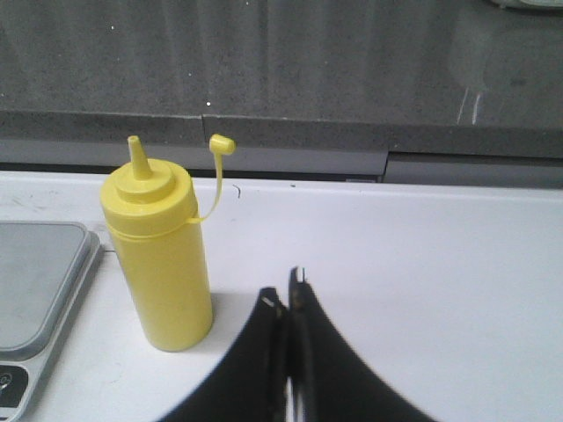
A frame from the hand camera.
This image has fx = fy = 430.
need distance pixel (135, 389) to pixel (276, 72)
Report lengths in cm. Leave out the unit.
42.0
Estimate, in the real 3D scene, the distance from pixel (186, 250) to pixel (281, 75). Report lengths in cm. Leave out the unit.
35.1
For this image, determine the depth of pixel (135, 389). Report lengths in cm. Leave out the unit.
35.0
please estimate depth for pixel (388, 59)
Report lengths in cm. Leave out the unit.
63.0
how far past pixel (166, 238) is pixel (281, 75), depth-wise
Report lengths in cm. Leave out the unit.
29.6
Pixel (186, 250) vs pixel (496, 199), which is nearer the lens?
pixel (186, 250)
